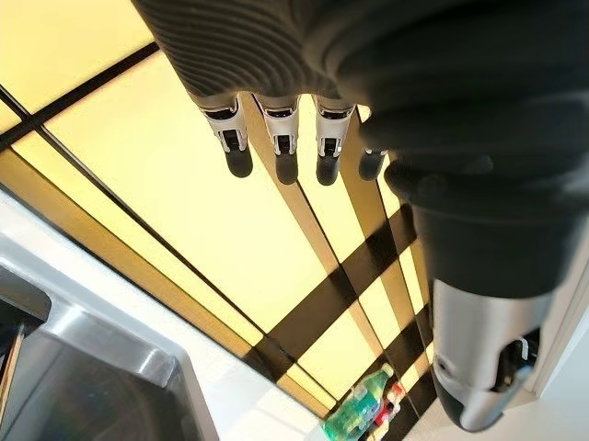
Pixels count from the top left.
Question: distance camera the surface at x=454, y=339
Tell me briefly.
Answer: Maybe 8.4 centimeters.

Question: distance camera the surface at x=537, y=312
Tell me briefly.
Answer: Maybe 7.0 centimeters.

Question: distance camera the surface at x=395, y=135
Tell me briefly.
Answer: Maybe 6.1 centimeters.

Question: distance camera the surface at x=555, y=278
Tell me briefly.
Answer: Maybe 6.4 centimeters.

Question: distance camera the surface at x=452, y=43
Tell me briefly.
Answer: Maybe 4.5 centimeters.

